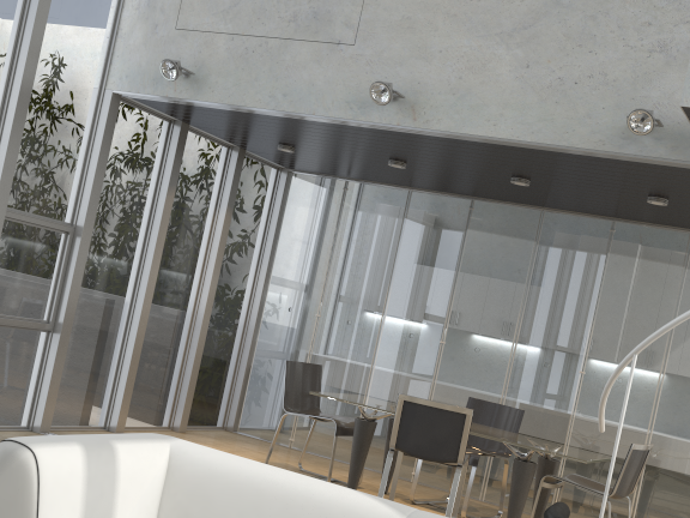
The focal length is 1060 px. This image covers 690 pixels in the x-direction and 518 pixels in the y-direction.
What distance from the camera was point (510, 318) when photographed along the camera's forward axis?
953cm

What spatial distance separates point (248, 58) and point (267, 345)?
3634 mm

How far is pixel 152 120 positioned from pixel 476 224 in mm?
3028

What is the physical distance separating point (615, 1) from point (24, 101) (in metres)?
4.05

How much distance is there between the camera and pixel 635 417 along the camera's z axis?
8.91m

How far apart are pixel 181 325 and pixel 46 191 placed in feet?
7.21

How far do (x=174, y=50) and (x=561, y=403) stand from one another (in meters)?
4.36

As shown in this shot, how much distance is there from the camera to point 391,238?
10.2m

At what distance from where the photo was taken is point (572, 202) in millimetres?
8810

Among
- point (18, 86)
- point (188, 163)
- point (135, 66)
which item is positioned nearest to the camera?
point (18, 86)

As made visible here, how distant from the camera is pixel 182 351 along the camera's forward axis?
987 cm

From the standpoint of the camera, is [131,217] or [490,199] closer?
[131,217]

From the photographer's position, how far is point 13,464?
147 inches

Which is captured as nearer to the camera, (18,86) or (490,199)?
(18,86)

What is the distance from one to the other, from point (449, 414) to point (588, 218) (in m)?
2.82

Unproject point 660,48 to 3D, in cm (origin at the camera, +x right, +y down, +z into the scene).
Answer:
(192, -128, 648)

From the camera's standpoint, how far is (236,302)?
1053 cm

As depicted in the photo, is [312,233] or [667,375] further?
[312,233]

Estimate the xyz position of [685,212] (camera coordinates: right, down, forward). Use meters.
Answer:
(2.62, -0.35, 8.10)

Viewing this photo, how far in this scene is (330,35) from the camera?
24.7 feet

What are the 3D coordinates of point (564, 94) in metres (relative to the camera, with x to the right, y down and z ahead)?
(1.38, -1.03, 6.71)

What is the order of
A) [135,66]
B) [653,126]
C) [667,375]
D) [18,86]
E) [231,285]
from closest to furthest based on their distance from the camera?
[653,126] < [18,86] < [135,66] < [667,375] < [231,285]

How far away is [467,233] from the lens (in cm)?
979
